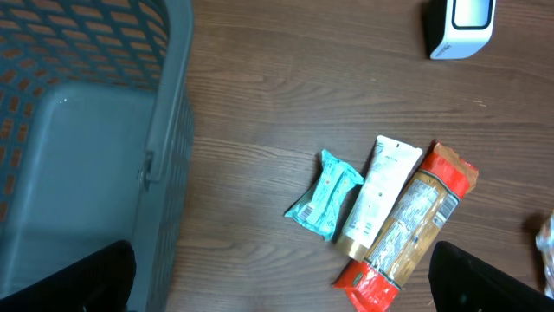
Compared with the fingertips, the teal packet sits off to the side by 5.6 centimeters right.
Compared with the fingertips, the tube at [396, 155] sits off to the side by 19.7 centimeters right.
